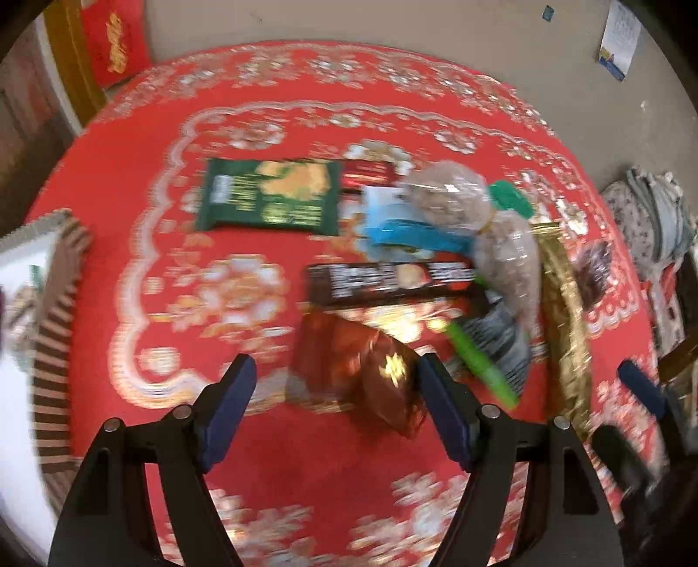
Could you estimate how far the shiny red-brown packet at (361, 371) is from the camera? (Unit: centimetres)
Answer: 10.7 centimetres
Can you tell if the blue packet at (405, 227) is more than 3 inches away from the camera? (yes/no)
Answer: yes
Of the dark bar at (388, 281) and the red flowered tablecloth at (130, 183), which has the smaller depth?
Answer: the dark bar
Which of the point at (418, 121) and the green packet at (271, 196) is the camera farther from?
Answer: the point at (418, 121)
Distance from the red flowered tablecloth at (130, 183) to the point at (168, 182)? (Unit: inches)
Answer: 1.8 inches
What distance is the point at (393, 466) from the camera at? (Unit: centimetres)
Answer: 11.6 centimetres
